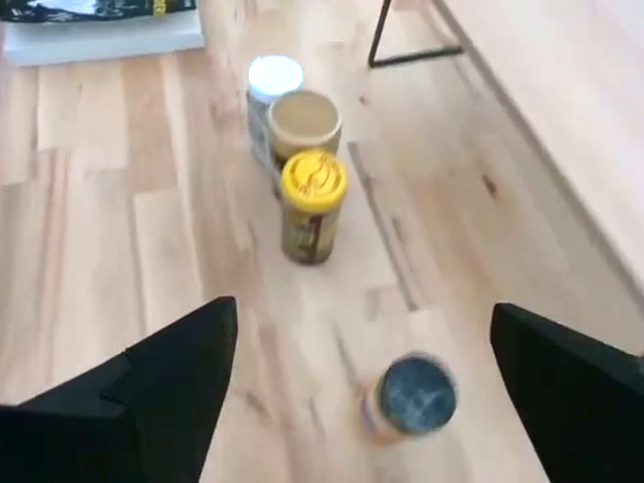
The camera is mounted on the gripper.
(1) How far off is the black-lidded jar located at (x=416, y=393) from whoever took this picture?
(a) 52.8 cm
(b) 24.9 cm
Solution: b
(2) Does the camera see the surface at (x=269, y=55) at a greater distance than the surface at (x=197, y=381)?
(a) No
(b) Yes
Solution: b
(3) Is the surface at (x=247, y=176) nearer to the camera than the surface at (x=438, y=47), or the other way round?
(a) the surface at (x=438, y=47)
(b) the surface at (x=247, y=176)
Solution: b
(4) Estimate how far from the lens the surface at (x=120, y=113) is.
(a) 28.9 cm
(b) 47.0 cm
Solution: b
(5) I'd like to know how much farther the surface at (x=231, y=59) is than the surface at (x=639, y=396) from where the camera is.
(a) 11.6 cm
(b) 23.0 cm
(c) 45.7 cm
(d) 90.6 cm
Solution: c
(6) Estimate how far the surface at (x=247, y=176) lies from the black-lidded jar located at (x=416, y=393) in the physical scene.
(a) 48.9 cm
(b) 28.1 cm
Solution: b
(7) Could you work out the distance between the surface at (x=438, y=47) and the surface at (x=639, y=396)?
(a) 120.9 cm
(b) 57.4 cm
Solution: b
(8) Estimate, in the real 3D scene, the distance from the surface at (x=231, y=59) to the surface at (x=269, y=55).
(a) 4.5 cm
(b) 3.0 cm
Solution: a
